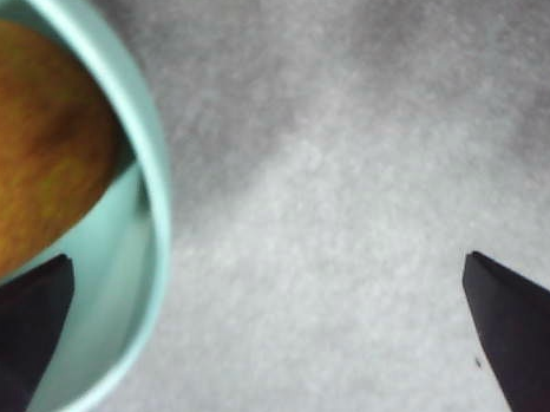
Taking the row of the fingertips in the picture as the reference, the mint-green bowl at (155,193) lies above it.
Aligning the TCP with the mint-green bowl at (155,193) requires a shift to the left.
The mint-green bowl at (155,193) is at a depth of 0.093 meters.
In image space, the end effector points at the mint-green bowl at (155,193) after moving up.
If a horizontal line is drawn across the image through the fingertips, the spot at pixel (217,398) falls below it.
